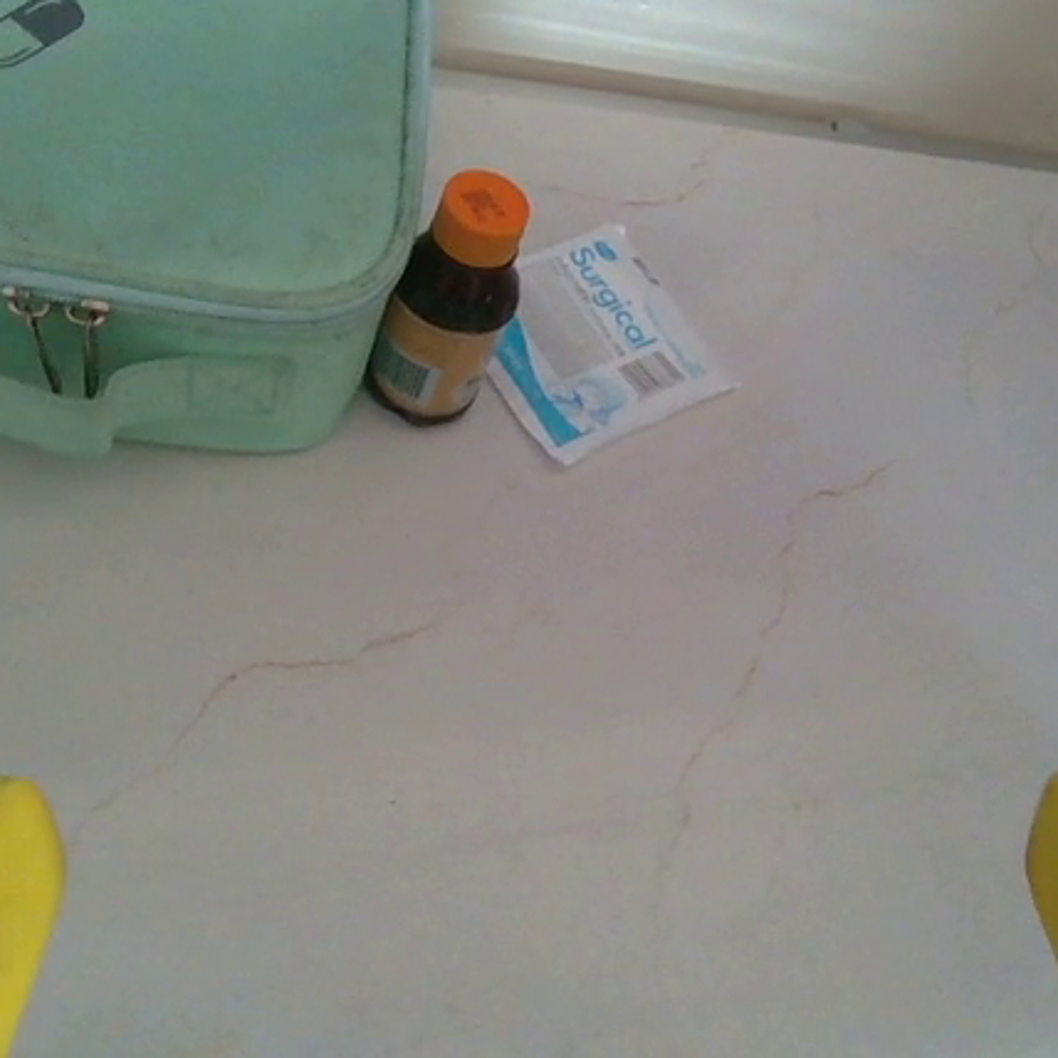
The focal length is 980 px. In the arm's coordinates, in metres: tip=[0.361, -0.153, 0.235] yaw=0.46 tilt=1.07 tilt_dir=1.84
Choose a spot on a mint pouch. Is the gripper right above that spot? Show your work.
Mint pouch: at (55, 119)
Spot straight below the gripper: (289, 1005)
Offset right in the image ≈ -0.108 m
Offset up in the image ≈ 0.222 m
Image right, in the arm's axes = (cos(yaw), sin(yaw)) = (cos(0.46), sin(0.46)) = (0.896, 0.444)
Image up, in the arm's axes = (-sin(yaw), cos(yaw)) = (-0.444, 0.896)
Move = offset right * image right + offset up * image up = -0.108 * (0.896, 0.444) + 0.222 * (-0.444, 0.896) = (-0.195, 0.151) m
New position = tip + move = (0.361, -0.153) + (-0.195, 0.151) = (0.166, -0.002) m
Length of the move = sqrt((-0.195)^2 + 0.151^2) = 0.247 m
Lined up (within 0.02 m)? 0.247 >= 0.02, so no
